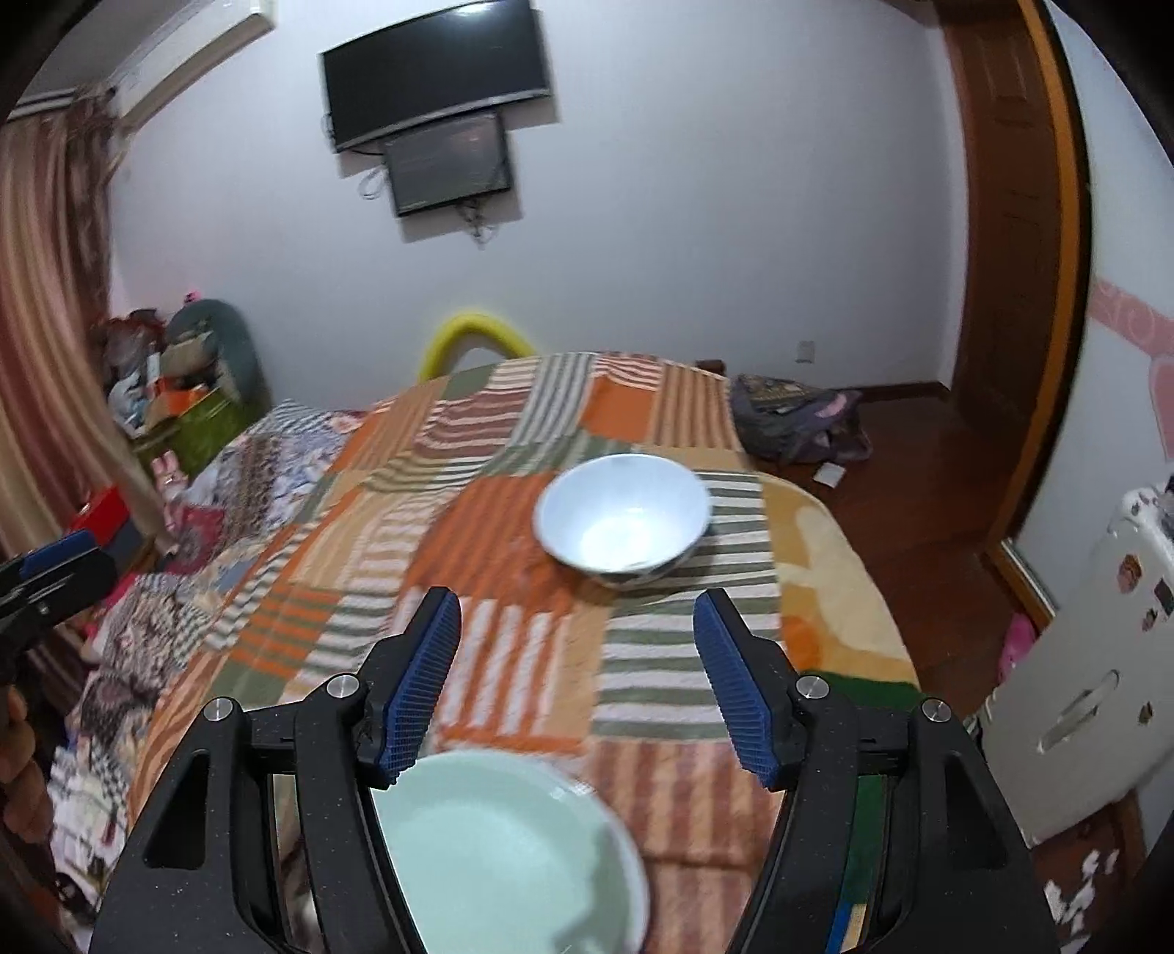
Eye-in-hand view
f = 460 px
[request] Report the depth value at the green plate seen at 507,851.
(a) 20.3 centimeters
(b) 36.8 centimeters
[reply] (a) 20.3 centimeters
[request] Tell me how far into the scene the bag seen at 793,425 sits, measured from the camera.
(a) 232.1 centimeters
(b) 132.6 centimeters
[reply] (b) 132.6 centimeters
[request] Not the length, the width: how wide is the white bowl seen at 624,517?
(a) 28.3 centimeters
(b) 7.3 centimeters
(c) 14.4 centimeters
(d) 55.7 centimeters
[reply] (c) 14.4 centimeters
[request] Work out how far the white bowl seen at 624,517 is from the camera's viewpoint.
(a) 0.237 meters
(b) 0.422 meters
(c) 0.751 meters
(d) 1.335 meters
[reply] (b) 0.422 meters
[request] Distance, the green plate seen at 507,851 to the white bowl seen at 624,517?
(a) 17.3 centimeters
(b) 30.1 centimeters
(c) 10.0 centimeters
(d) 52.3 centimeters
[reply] (b) 30.1 centimeters
